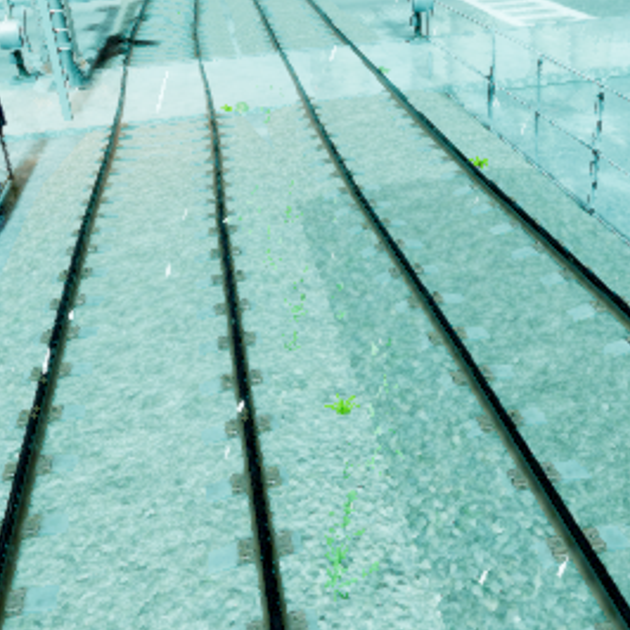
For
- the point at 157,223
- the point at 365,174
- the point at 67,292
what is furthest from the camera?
the point at 365,174

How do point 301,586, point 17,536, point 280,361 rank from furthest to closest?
point 280,361 → point 17,536 → point 301,586

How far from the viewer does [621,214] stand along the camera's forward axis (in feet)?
37.7

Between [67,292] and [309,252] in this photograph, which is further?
[309,252]

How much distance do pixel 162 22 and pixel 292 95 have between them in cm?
1248

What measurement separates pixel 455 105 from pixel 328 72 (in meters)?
4.29

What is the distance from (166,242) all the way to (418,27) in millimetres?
13238

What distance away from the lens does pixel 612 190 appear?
1222 cm

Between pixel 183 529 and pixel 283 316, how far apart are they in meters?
3.30

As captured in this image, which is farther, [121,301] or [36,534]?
[121,301]

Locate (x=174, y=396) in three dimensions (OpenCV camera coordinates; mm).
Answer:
(-1485, 802, 8455)

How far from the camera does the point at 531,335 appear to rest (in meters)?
8.83

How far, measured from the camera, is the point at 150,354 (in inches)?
360

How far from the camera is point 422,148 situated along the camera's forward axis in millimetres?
14022

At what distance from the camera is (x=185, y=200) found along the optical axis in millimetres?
12840

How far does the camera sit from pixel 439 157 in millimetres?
13483

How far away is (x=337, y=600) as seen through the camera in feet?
20.4

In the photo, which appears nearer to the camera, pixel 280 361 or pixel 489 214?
pixel 280 361

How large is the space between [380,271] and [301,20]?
18.8m

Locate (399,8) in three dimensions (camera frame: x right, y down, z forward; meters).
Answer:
(3.24, -11.80, 27.41)

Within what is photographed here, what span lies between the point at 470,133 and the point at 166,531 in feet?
34.0

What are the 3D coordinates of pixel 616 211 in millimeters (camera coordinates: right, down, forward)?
(4756, -1653, 11565)

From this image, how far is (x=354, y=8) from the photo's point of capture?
2798 cm
